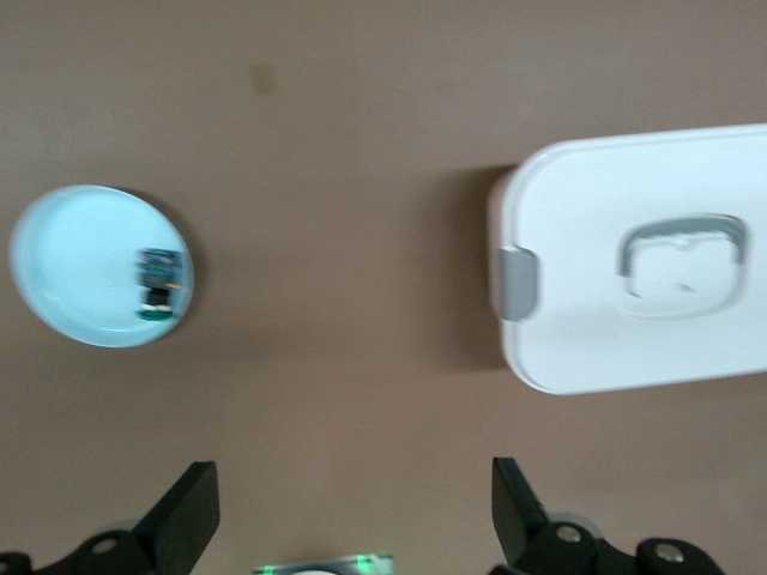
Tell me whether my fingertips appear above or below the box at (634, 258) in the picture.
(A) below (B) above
A
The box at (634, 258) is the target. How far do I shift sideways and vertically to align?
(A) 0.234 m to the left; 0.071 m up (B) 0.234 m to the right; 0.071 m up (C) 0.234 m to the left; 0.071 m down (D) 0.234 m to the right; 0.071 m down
B
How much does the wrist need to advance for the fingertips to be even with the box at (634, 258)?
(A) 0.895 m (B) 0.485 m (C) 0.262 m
C
